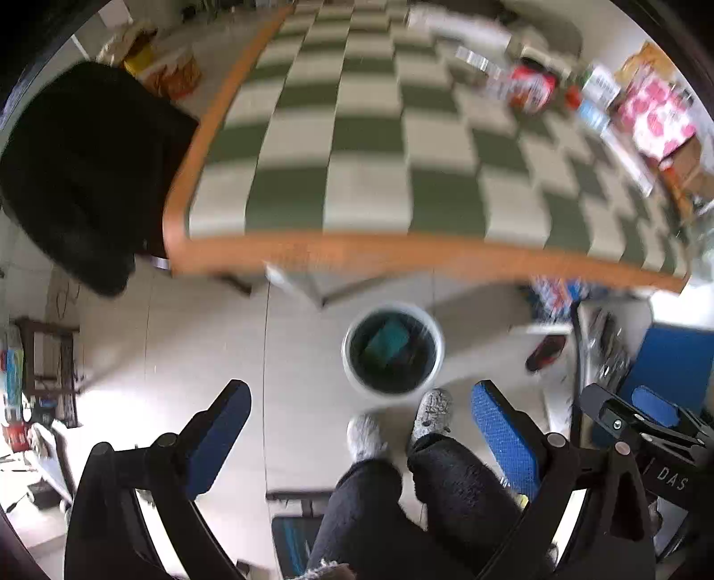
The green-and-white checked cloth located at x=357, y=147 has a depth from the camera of 23 cm.
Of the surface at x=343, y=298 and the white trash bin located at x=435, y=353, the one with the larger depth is the surface at x=343, y=298.
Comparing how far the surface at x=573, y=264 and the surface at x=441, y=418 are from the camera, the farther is the surface at x=441, y=418.
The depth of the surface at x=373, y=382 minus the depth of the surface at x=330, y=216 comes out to 49 cm.
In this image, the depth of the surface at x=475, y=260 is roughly 25 cm.
